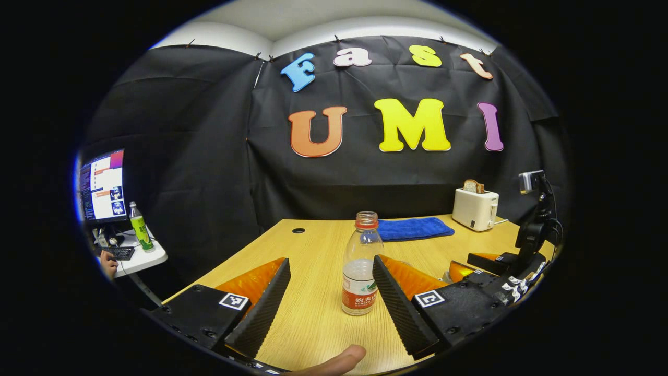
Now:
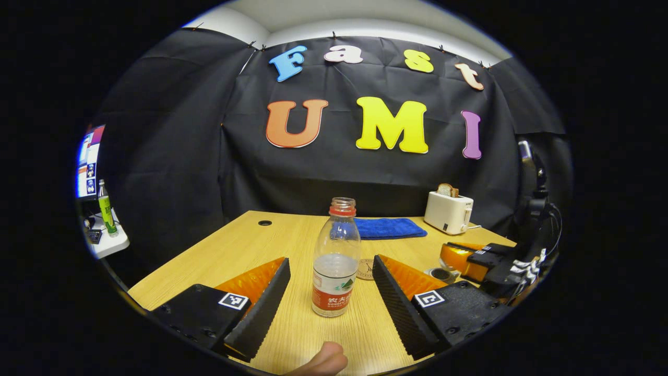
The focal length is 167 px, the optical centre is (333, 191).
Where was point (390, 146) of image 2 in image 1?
[413, 146]
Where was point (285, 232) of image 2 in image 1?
[318, 238]
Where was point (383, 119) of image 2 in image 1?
[403, 120]
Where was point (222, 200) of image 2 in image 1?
[256, 211]
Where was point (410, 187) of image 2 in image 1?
[437, 186]
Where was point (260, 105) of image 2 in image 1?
[281, 117]
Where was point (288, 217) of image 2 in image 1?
[320, 223]
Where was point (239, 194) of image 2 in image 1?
[272, 204]
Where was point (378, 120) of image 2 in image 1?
[397, 121]
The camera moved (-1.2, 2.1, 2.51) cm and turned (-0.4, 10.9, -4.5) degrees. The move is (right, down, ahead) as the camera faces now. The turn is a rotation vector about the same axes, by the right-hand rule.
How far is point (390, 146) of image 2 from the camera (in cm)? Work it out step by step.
Match in image 1: (413, 146)
Lens distortion: too large to triangulate
Depth by eye ≈ 66.8 cm
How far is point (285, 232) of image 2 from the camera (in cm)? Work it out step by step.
Match in image 1: (318, 238)
Lens distortion: too large to triangulate
Depth by eye ≈ 51.5 cm
